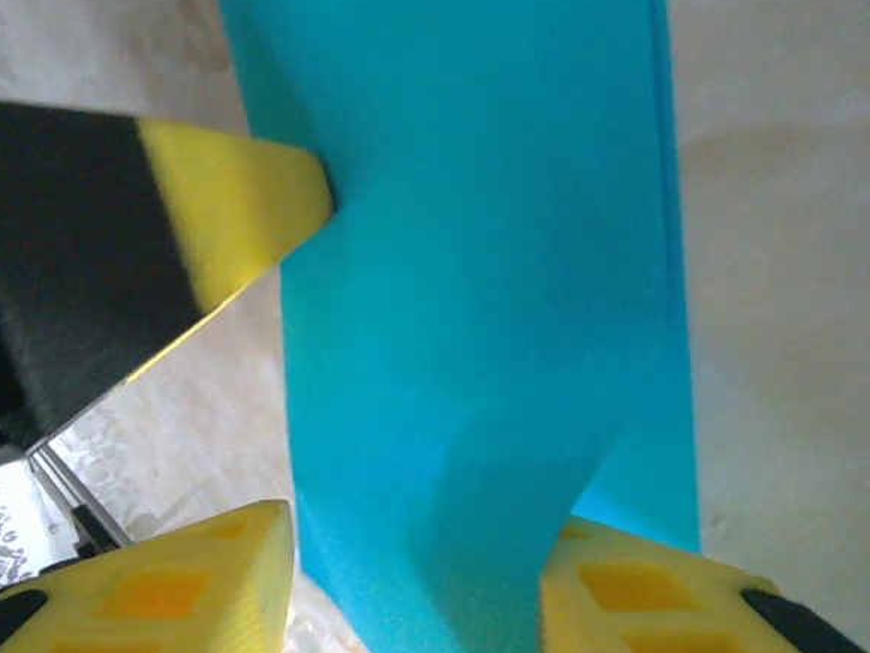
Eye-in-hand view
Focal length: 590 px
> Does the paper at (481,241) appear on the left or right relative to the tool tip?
right
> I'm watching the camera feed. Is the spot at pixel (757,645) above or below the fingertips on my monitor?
below
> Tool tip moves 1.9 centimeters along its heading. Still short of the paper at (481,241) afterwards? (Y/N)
Y
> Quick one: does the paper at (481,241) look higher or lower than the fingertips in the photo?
higher
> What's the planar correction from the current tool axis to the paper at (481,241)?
right 1.5 centimeters, up 3.8 centimeters
